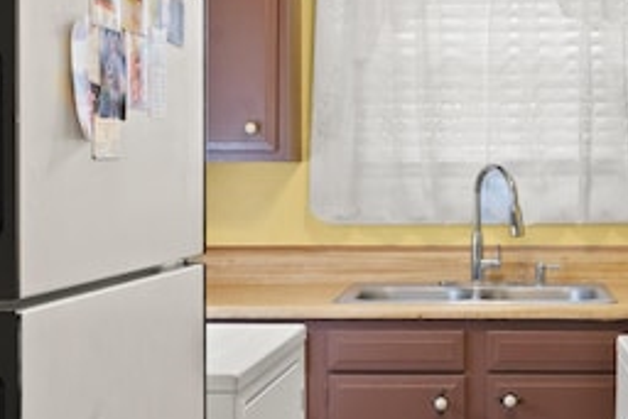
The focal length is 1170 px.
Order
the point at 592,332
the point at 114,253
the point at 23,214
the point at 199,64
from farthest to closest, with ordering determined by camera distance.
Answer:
the point at 592,332 > the point at 199,64 > the point at 114,253 > the point at 23,214

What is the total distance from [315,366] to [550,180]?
1038 mm

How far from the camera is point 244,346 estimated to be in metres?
2.41

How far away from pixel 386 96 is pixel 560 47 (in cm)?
60

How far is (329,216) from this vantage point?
3921 millimetres

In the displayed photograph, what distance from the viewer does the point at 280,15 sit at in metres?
3.62

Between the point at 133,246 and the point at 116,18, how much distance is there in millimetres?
298

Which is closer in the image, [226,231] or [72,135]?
[72,135]

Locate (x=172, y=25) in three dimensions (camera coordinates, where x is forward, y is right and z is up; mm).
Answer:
(1768, -206, 273)

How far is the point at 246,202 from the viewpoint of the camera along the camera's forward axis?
404 cm

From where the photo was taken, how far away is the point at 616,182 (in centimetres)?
376

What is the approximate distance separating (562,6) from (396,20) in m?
0.55

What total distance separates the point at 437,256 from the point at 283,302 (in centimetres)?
68

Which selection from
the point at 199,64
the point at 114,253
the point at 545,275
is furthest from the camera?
the point at 545,275

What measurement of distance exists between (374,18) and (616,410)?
61.4 inches

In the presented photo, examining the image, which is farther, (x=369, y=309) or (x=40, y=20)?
(x=369, y=309)

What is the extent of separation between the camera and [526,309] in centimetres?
324

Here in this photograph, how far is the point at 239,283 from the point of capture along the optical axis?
4.00 meters

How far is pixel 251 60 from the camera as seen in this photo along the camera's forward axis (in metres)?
3.65

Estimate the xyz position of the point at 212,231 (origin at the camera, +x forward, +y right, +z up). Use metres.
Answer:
(4.07, -0.34, -0.07)

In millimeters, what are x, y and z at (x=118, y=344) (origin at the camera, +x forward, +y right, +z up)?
(1539, -243, -170)

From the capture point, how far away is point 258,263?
401 centimetres

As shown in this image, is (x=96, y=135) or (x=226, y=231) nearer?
(x=96, y=135)
